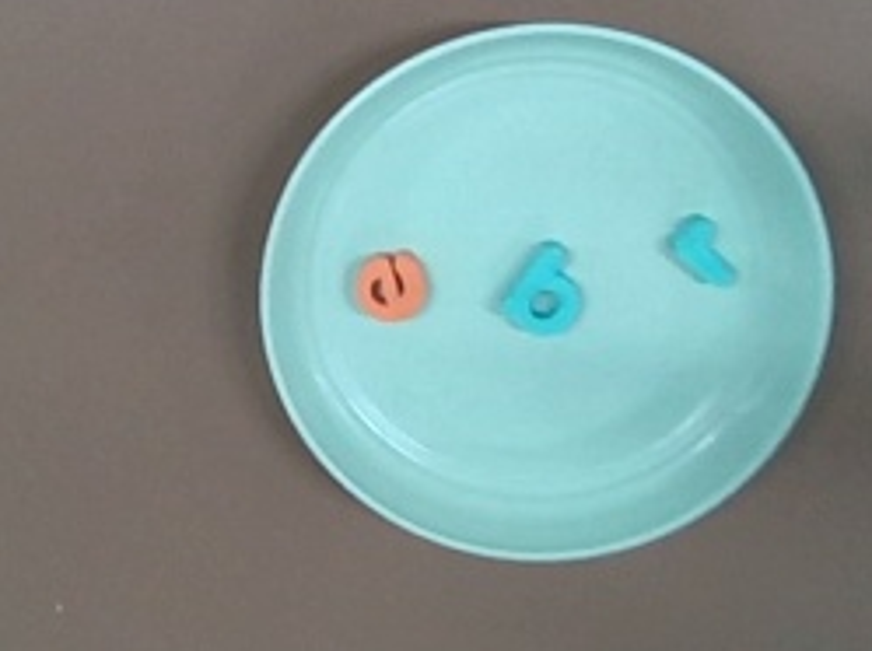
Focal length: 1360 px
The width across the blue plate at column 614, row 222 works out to 197 millimetres.
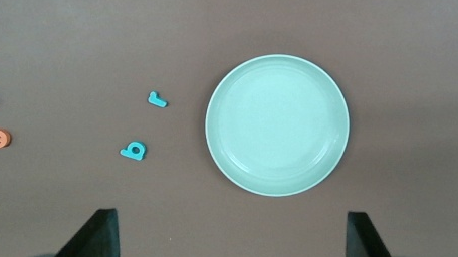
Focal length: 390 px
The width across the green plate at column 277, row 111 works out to 197 millimetres.
